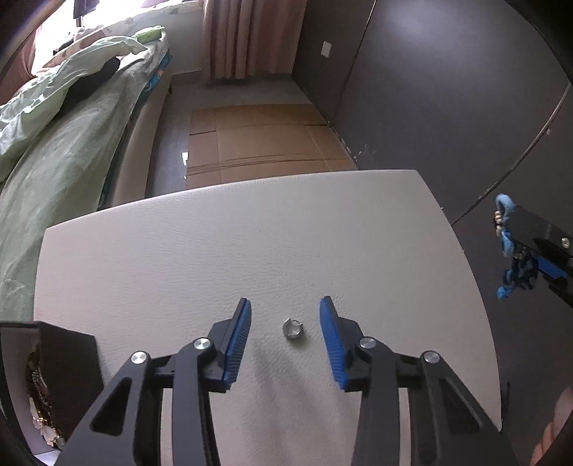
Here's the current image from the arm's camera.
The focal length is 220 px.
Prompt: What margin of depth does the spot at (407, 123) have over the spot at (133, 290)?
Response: Approx. 42.4 cm.

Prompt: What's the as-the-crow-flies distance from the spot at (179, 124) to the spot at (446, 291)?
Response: Approx. 117.6 cm.

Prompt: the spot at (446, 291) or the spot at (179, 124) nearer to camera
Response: The spot at (446, 291).

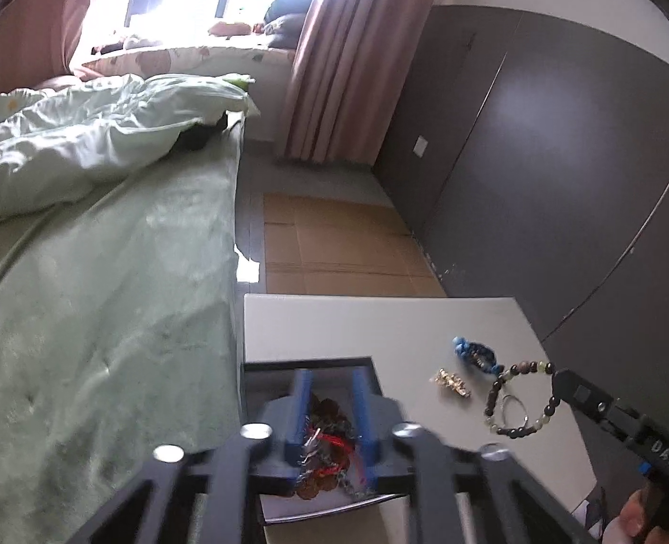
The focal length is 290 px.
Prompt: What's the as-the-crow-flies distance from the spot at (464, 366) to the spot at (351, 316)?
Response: Approx. 15.6 cm.

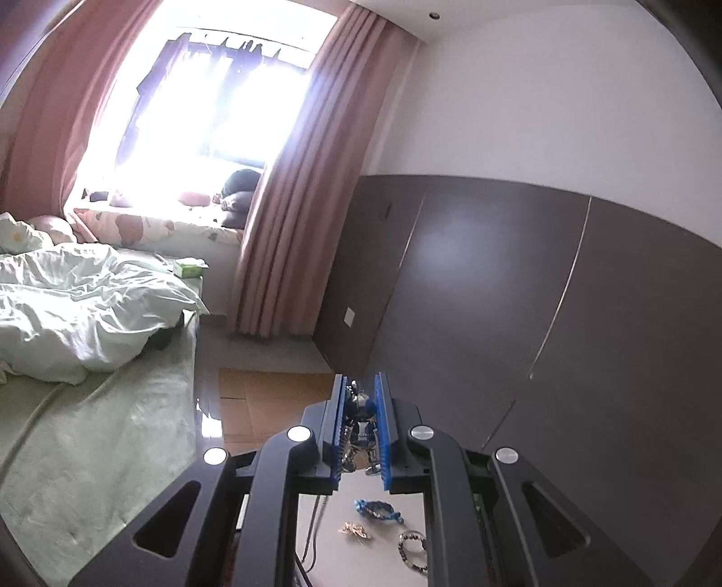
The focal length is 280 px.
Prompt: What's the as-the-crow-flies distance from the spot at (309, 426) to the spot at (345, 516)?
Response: Approx. 42.0 cm.

